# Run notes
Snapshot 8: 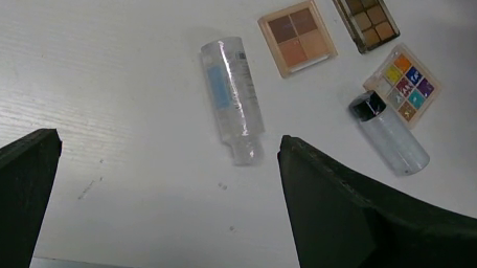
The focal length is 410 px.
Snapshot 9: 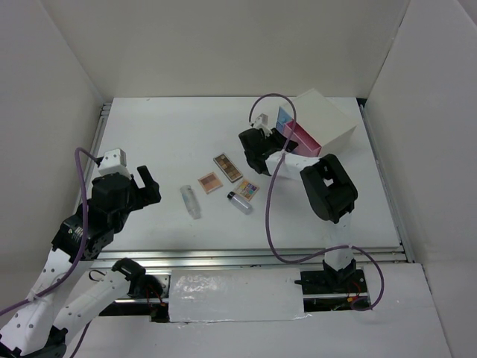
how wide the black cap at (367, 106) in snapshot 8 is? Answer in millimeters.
30
